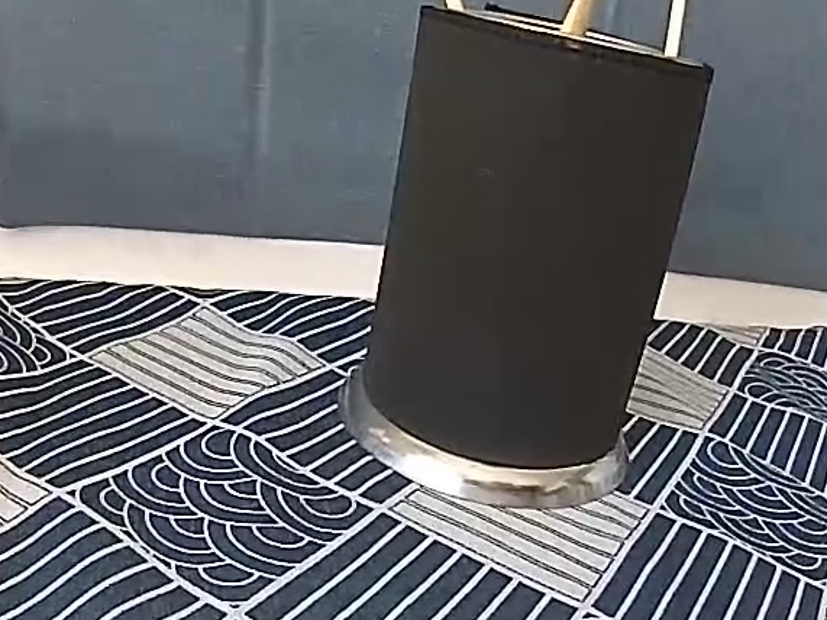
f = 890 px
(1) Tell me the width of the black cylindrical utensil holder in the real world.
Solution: 98 mm.
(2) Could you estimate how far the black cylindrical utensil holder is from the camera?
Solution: 262 mm.
